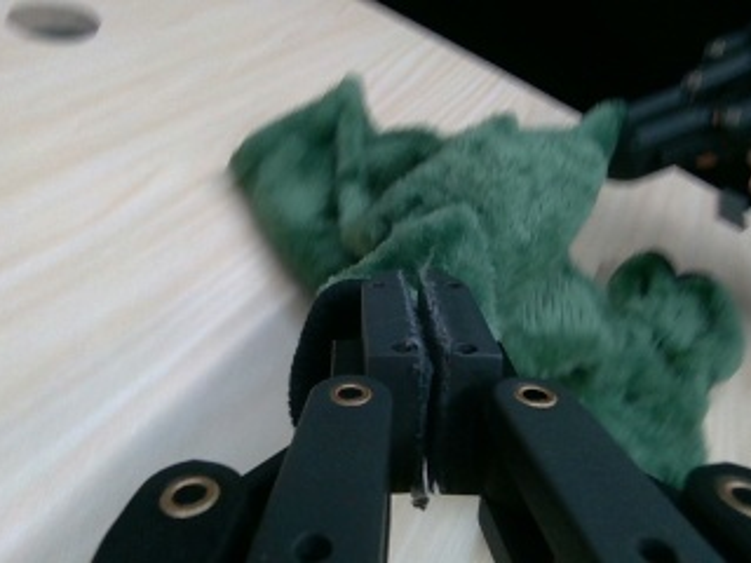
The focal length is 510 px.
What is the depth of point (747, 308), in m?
0.312
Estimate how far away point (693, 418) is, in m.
0.211
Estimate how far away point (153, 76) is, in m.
0.303
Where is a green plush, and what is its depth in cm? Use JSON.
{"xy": [468, 205], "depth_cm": 14.8}
